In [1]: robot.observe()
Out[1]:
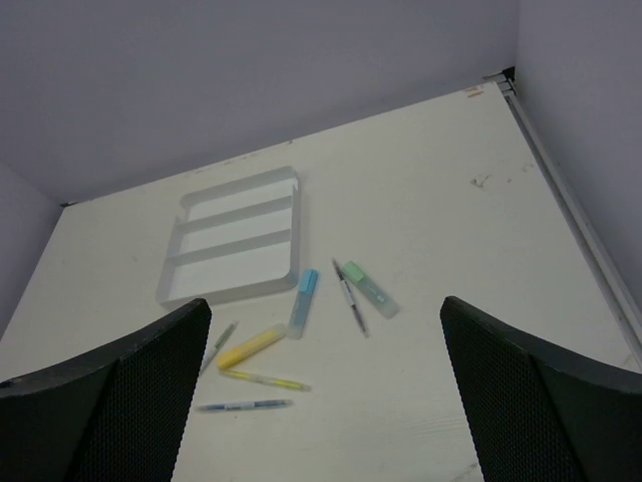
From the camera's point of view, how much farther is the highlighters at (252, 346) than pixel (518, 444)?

~20.6 inches

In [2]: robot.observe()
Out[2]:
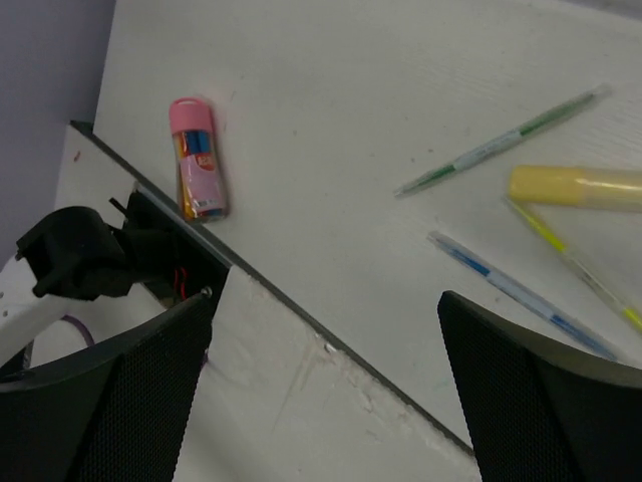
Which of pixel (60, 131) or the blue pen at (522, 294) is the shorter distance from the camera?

the blue pen at (522, 294)

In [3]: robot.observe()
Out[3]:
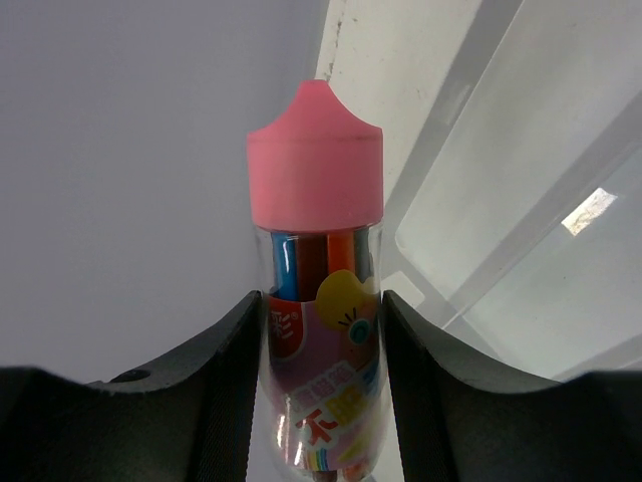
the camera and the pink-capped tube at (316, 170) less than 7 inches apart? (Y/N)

Y

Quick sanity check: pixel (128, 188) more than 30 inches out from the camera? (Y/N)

N

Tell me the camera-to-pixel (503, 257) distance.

~9.4 inches

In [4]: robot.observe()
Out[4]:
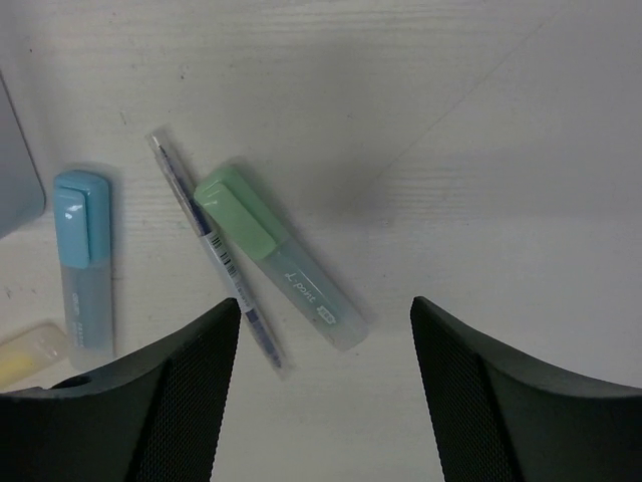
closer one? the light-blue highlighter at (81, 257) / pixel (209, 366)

pixel (209, 366)

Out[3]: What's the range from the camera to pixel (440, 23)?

~8.3 inches

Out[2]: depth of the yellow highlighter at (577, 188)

~9.7 inches

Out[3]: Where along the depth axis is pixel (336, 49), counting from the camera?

~11.0 inches

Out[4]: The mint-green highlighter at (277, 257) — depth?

~8.2 inches

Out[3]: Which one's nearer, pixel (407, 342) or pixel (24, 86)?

pixel (407, 342)

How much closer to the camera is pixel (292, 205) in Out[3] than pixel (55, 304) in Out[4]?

4.5 inches

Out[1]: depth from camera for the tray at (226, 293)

~26.5 inches

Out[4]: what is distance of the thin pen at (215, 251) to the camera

~8.0 inches

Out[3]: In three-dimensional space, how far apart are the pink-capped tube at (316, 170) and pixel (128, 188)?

~10.4 inches

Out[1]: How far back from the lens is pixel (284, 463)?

~19.9 inches

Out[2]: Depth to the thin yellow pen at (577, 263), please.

~10.1 inches

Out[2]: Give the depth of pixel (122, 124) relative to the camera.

~21.2 inches

